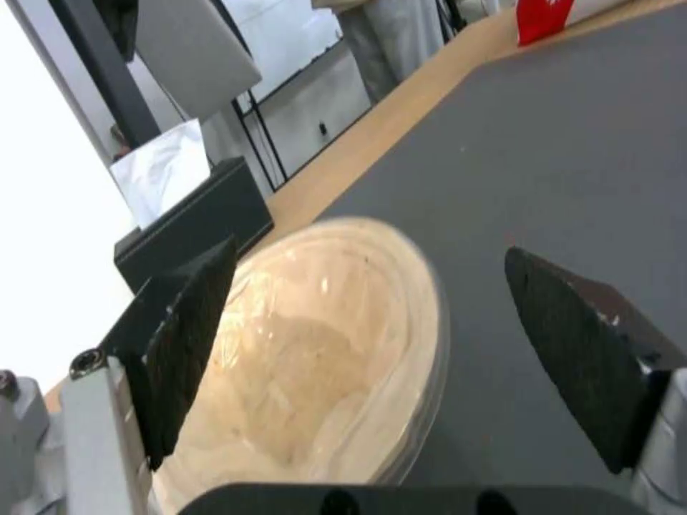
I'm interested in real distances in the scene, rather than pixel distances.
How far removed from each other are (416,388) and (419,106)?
53.4cm

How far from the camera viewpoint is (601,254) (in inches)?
8.01

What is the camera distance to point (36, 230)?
50.3 cm

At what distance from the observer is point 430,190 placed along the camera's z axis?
0.360 meters

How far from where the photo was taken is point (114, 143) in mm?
2408

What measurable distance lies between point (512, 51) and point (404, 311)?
53.9 cm

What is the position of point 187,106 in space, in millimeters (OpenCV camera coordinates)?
(-816, -605, 1807)

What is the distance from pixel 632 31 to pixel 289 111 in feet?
9.353

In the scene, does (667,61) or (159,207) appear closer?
(667,61)

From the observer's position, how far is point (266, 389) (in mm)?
221

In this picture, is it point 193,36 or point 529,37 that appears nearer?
point 529,37

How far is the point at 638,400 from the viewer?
0.071 meters

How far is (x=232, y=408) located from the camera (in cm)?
21.4

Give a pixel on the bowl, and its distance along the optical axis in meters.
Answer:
(322,358), 0.217 meters

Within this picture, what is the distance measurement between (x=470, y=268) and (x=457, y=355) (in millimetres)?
63

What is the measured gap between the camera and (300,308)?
24.4 centimetres

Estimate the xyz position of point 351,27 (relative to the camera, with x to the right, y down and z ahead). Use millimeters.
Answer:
(25, -623, 1235)

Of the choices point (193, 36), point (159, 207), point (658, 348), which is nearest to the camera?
point (658, 348)
